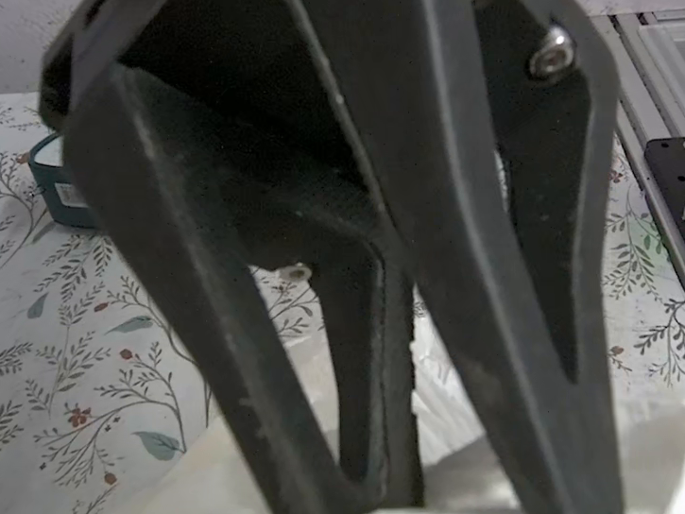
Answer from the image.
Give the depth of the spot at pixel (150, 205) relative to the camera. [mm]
81 mm
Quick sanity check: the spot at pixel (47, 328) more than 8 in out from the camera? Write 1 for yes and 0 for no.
1
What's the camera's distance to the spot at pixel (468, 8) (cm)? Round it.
6 cm
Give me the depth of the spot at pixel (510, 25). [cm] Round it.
8 cm
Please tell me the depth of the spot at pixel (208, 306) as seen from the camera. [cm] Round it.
8 cm
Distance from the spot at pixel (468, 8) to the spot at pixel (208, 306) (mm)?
43 mm
